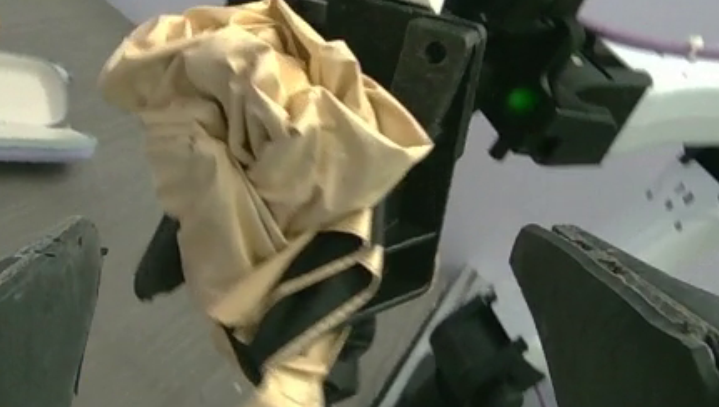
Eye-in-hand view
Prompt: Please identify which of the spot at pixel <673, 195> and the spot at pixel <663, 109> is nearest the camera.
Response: The spot at pixel <663, 109>.

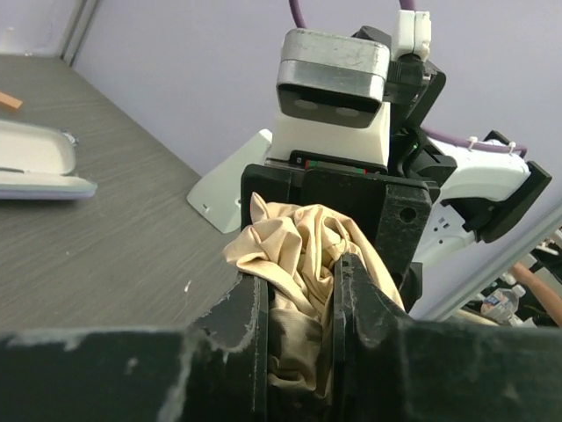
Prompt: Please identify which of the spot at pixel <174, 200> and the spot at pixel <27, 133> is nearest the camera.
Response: The spot at pixel <27, 133>.

